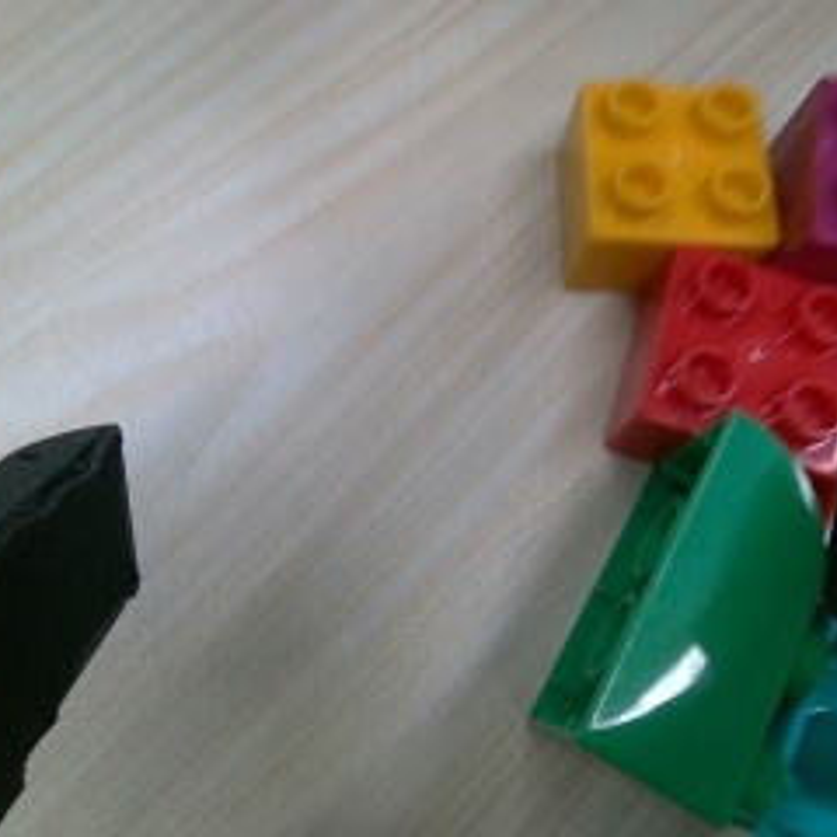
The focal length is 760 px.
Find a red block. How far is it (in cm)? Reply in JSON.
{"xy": [748, 336], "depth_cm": 11.8}
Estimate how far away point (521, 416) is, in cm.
13.3
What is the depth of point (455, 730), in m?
0.12
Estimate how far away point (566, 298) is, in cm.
14.1
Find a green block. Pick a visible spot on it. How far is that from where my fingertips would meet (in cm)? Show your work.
Where the fingertips would meet: pixel (475, 469), depth ≈ 11.4 cm
Green block: pixel (692, 653), depth ≈ 9.3 cm
Ahead = object depth − fingertip depth = 9.3 − 11.4 = -2.1 cm
Right of the fingertips ≈ 2.5 cm
Down from the fingertips ≈ 2.1 cm
Straight-line distance = √(ahead² + right² + down²) = √((-2.1)² + 2.5² + 2.1²) = 3.9 cm
